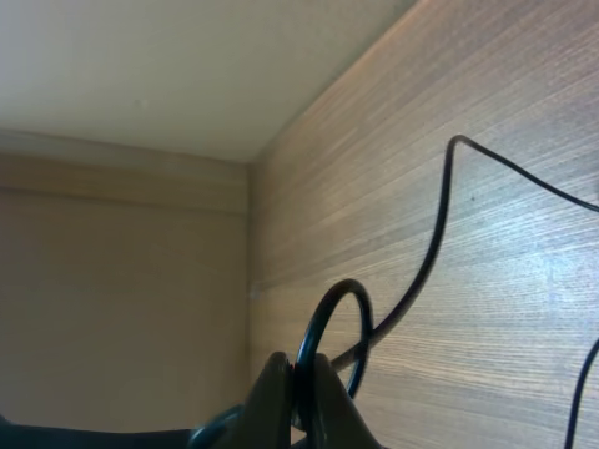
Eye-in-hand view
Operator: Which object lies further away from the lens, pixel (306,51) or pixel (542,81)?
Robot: Pixel (306,51).
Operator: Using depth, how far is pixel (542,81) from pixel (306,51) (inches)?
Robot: Approx. 11.9 inches.
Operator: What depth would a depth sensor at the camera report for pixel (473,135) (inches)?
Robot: Approx. 13.6 inches.
